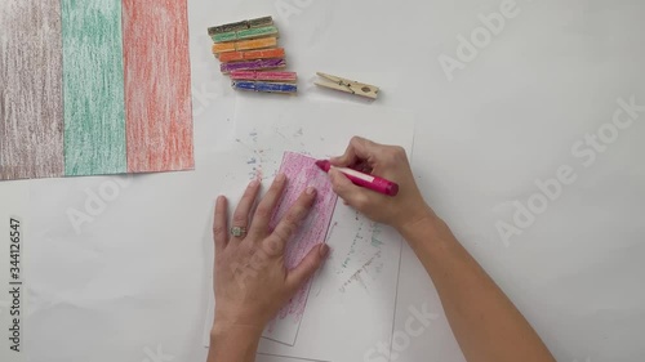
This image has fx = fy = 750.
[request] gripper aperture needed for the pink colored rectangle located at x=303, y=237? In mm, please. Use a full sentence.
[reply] The real-world width of the pink colored rectangle located at x=303, y=237 is close to 60 mm.
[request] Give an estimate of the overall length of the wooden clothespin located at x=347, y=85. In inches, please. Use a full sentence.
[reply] The actual length of the wooden clothespin located at x=347, y=85 is close to 2.8 in.
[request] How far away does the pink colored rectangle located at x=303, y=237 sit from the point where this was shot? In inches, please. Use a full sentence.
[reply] Measured from the camera, the pink colored rectangle located at x=303, y=237 is 33.5 in away.
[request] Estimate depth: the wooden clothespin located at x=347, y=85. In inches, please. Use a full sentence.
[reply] The estimated depth of the wooden clothespin located at x=347, y=85 from the camera is 33.2 in.
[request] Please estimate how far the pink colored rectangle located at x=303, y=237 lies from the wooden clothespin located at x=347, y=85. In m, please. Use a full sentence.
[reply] In the real scene, the pink colored rectangle located at x=303, y=237 and the wooden clothespin located at x=347, y=85 are separated by 0.179 m, point to point.
